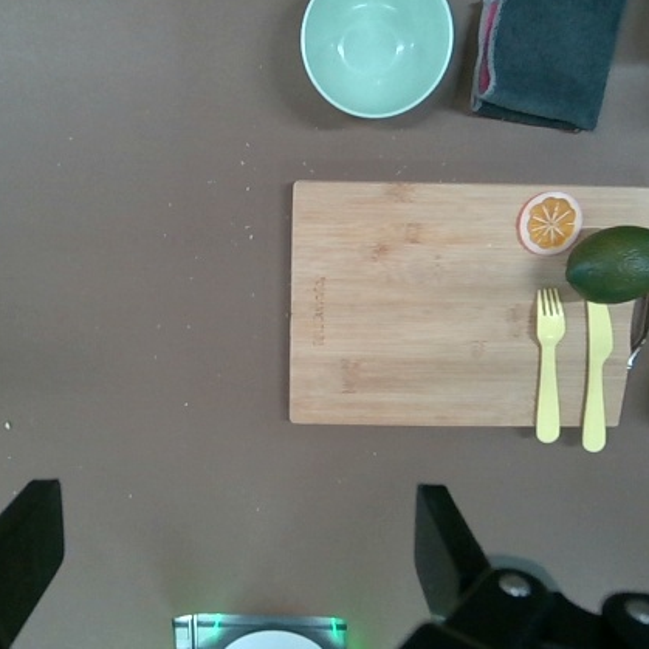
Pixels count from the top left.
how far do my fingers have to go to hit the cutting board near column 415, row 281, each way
To get to the cutting board near column 415, row 281: 13.6 centimetres to the right, 1.3 centimetres up and 39.5 centimetres forward.
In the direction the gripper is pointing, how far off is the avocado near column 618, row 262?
Roughly 33.3 centimetres ahead of the tips.
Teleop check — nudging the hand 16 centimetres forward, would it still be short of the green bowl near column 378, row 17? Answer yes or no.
yes
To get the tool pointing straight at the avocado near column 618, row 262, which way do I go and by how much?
29.1 centimetres to the right and 3.6 centimetres up to line up with the avocado near column 618, row 262.
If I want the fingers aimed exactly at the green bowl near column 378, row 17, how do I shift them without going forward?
Correction is 9.3 centimetres to the right and 23.8 centimetres up.
